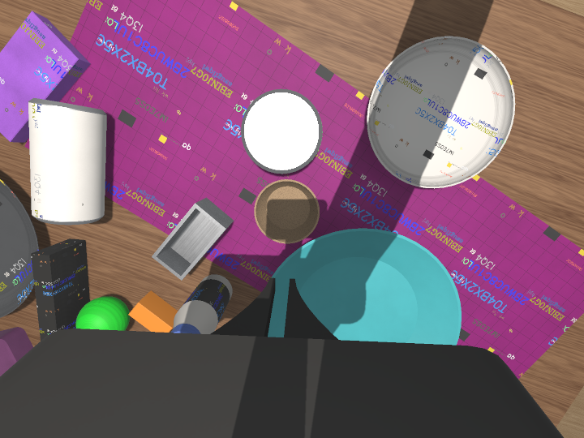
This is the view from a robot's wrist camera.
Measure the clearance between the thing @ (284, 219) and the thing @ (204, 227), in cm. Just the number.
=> 3
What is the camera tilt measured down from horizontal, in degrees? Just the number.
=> 77
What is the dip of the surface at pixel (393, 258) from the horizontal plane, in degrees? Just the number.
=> 30
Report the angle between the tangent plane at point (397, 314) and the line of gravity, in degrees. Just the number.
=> 90
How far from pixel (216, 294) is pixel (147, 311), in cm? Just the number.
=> 9
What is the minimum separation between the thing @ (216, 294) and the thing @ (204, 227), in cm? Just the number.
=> 2
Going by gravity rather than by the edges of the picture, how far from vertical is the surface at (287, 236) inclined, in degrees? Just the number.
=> 19
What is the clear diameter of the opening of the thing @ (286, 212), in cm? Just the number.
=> 7
